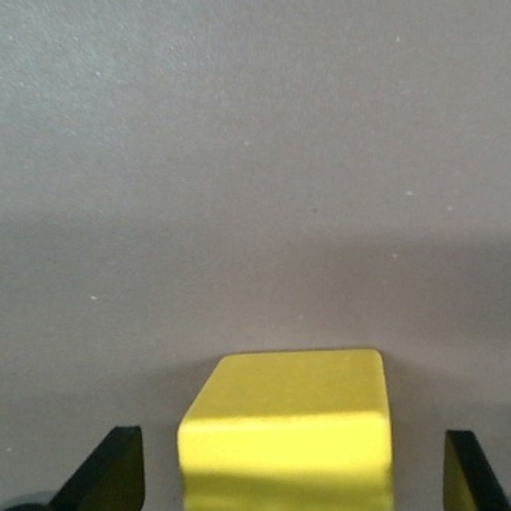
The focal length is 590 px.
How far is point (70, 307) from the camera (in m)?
0.181
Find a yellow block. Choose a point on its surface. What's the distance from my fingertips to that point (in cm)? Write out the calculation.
Where the fingertips would meet: pixel (299, 451), depth ≈ 16.4 cm
Yellow block: pixel (284, 431), depth ≈ 13.4 cm
Ahead = object depth - fingertip depth = 13.4 - 16.4 = -3.0 cm
Right of the fingertips ≈ -0.1 cm
Down from the fingertips ≈ -1.5 cm
Total distance = √(ahead² + right² + down²) = √((-3.0)² + (-0.1)² + (-1.5)²) = 3.4 cm
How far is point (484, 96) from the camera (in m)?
0.171
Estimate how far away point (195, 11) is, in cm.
16.9
